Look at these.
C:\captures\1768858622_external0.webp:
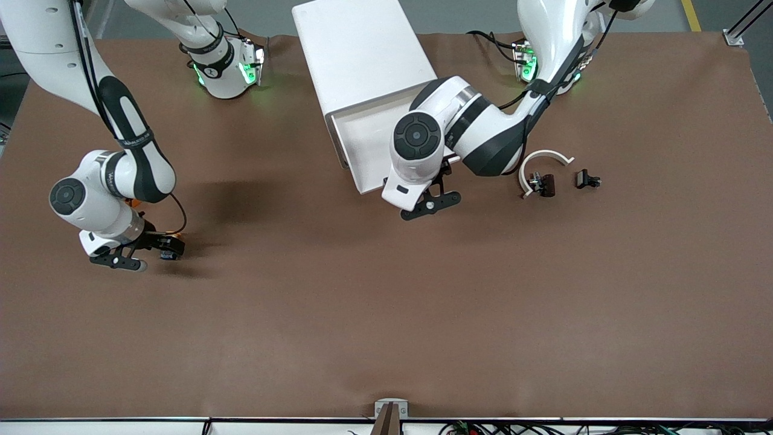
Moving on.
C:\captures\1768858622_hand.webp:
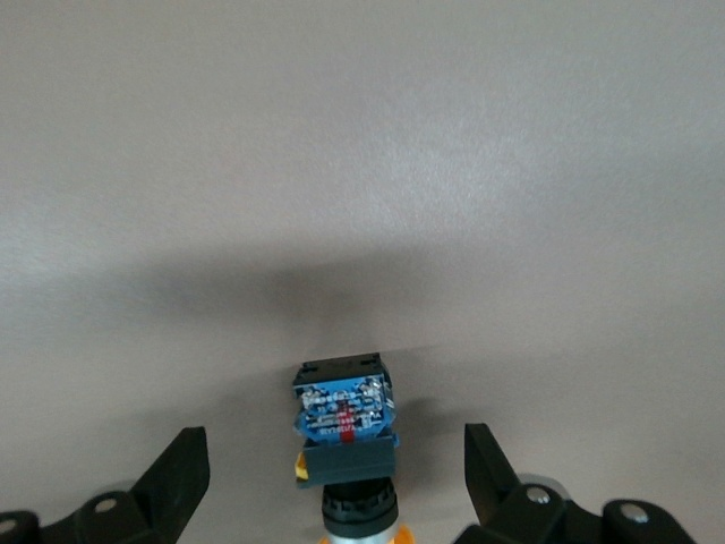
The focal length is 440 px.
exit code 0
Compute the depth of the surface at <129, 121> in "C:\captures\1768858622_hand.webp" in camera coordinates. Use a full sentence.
The depth at the surface at <129, 121> in "C:\captures\1768858622_hand.webp" is 16.9 cm.
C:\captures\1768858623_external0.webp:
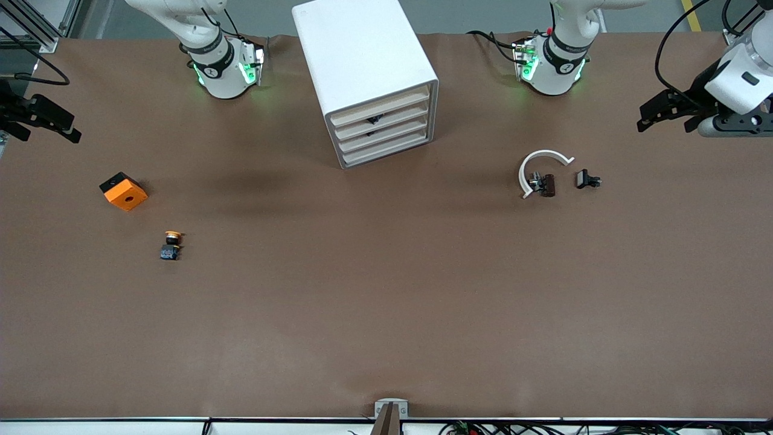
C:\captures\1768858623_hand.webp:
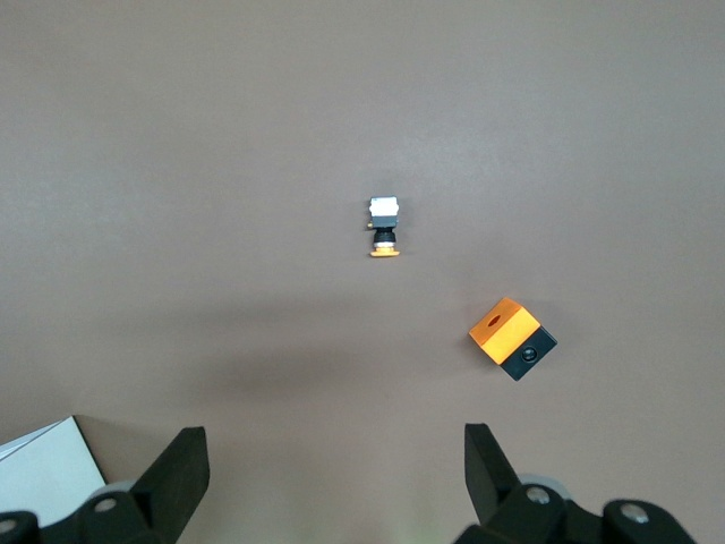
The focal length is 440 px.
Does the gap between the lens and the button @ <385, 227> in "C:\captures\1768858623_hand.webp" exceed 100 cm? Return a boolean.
False
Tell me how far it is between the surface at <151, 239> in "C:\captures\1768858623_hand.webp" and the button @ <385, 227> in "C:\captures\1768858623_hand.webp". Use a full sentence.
distance from the surface at <151, 239> in "C:\captures\1768858623_hand.webp" to the button @ <385, 227> in "C:\captures\1768858623_hand.webp" is roughly 32.6 cm
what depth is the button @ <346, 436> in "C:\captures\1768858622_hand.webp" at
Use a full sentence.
The depth of the button @ <346, 436> in "C:\captures\1768858622_hand.webp" is 15.4 cm.
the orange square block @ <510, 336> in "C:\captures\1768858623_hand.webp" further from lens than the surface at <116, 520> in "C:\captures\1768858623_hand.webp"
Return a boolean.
True
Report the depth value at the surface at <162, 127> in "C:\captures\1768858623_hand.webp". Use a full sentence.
The depth at the surface at <162, 127> in "C:\captures\1768858623_hand.webp" is 58.7 cm.
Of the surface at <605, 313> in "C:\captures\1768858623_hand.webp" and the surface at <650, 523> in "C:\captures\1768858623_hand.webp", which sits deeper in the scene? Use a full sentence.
Of the surface at <605, 313> in "C:\captures\1768858623_hand.webp" and the surface at <650, 523> in "C:\captures\1768858623_hand.webp", the one with the larger depth is the surface at <605, 313> in "C:\captures\1768858623_hand.webp".
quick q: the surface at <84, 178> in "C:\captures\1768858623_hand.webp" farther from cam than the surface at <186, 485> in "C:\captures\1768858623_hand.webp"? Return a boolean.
True
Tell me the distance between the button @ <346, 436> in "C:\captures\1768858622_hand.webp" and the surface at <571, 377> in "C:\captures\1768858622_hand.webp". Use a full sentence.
The 3D distance between the button @ <346, 436> in "C:\captures\1768858622_hand.webp" and the surface at <571, 377> in "C:\captures\1768858622_hand.webp" comes to 9.8 cm.
